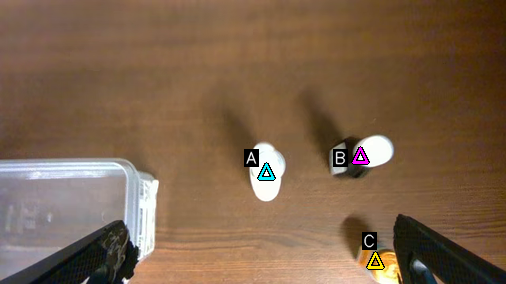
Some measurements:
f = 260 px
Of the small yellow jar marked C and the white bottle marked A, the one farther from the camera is the small yellow jar.
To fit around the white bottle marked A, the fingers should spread 33mm.
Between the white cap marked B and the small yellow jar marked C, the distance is 133mm.
